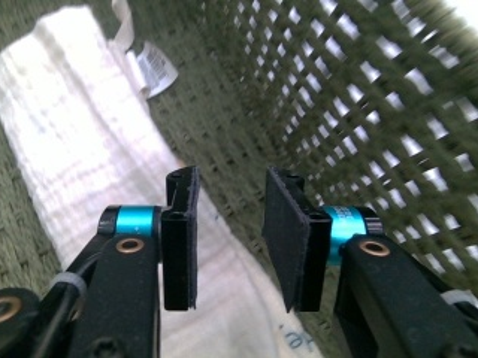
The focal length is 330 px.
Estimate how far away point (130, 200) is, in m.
0.18
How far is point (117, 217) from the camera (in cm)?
8.3
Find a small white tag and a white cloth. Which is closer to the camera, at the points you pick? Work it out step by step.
Small white tag: at (159, 70), depth ≈ 20.8 cm
White cloth: at (96, 158), depth ≈ 18.4 cm
Depths: 18.4 < 20.8
Closer: white cloth
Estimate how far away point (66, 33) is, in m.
0.20
